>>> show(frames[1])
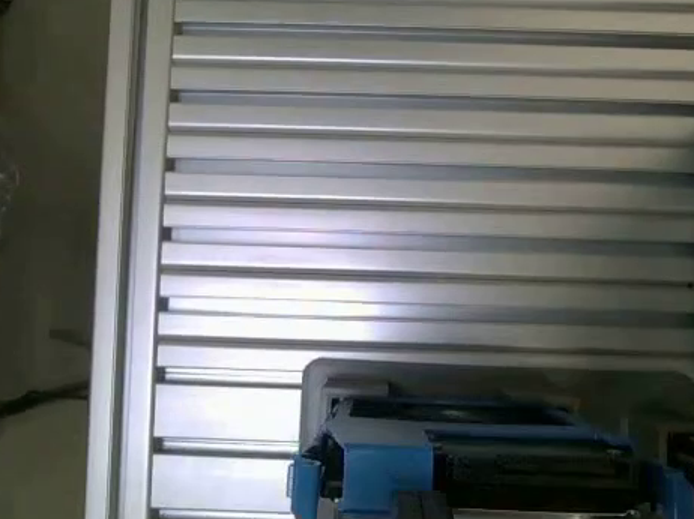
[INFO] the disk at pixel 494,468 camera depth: 17.0 cm
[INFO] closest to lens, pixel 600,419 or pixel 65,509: pixel 600,419
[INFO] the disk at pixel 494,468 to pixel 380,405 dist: 9.9 cm
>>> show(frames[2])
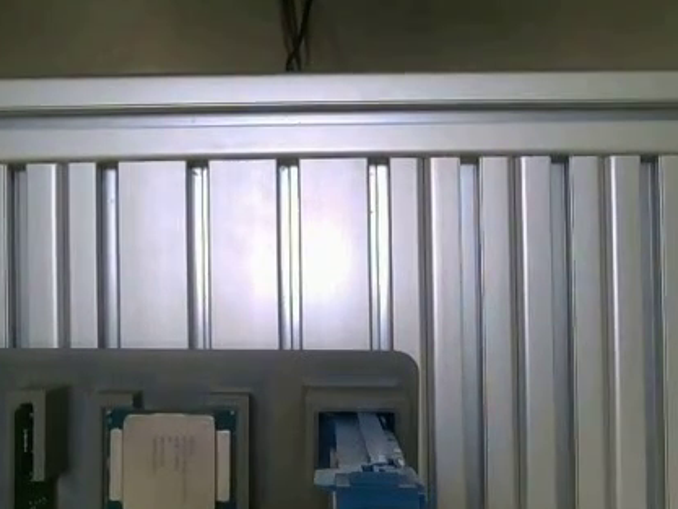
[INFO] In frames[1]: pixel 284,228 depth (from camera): 33.7 cm
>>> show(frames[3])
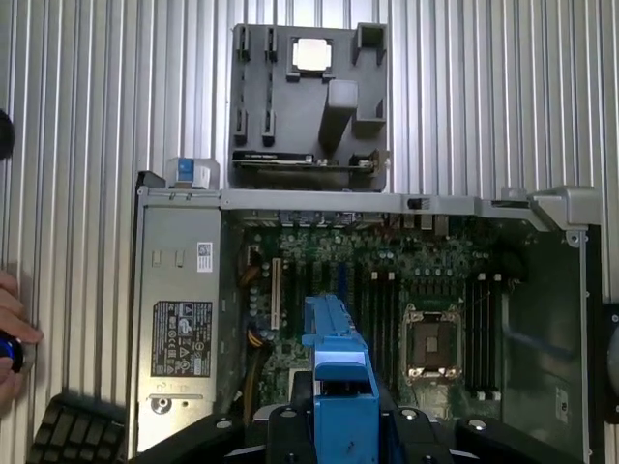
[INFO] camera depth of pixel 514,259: 45.3 cm
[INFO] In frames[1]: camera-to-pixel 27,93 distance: 124.1 cm
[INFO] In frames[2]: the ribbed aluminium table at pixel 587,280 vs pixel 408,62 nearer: the ribbed aluminium table at pixel 587,280
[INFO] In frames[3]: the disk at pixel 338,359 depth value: 11.4 cm
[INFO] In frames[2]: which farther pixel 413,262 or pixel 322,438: pixel 413,262
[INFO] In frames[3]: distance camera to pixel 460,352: 47.8 cm
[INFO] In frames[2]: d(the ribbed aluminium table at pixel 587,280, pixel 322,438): 13.7 cm
